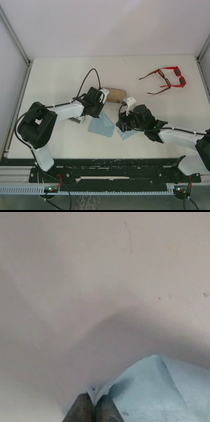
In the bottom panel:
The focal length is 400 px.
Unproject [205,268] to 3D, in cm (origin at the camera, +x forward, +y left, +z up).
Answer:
(13.8, -3.4, 1.6)

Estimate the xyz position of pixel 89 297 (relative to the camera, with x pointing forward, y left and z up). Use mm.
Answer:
(140, 5, 6)

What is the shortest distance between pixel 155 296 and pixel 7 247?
0.053 metres

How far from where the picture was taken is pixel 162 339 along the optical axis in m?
0.144

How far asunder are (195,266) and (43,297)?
0.174 feet

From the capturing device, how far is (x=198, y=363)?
0.146 m

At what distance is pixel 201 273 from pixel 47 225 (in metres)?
0.054

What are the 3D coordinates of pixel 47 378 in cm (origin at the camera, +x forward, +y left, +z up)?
(14.7, 2.2, -2.3)

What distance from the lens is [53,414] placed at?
15.1 centimetres

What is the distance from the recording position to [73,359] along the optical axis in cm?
14.6

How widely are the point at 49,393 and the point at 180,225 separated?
0.075 metres

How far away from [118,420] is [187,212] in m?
0.071

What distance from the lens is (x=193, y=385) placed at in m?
0.145

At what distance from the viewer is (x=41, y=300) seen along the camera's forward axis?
14.1cm

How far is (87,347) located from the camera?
0.145 metres

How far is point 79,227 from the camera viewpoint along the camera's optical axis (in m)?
0.135

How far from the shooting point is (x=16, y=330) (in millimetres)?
143

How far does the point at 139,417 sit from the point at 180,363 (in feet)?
0.086
